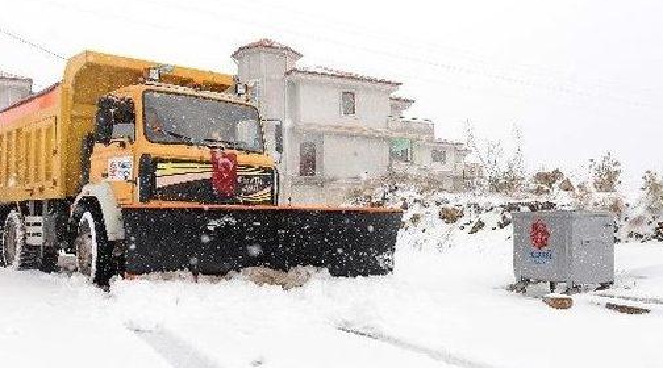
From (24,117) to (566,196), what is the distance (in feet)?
31.6

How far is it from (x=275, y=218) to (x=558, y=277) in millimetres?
3582

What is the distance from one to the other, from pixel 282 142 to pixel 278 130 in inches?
7.9

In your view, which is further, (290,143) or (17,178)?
(290,143)

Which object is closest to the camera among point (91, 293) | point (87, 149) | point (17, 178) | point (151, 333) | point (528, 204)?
point (151, 333)

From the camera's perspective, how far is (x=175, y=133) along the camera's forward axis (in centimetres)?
727

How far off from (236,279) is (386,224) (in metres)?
1.94

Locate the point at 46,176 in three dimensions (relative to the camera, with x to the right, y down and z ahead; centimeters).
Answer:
(-403, -10, 883)

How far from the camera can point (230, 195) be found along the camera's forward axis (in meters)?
7.33

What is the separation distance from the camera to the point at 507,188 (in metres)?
15.7

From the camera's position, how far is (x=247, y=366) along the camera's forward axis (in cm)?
416

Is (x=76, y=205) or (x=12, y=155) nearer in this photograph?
(x=76, y=205)

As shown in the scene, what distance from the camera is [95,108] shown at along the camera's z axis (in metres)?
8.47

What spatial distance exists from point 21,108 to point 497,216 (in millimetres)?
8729

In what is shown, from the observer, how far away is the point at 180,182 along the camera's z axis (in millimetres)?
7067

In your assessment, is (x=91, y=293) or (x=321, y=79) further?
(x=321, y=79)

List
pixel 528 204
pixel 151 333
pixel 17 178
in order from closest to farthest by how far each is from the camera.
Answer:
pixel 151 333
pixel 17 178
pixel 528 204

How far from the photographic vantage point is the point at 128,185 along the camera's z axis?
706 centimetres

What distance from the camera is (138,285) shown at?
6100 mm

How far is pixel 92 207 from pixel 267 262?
7.80ft

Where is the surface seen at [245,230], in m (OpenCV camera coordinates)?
(-0.90, 0.49, 6.63)

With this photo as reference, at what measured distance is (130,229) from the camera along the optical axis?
6.25 metres

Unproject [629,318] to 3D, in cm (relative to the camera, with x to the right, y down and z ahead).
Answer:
(287, 130, 629)
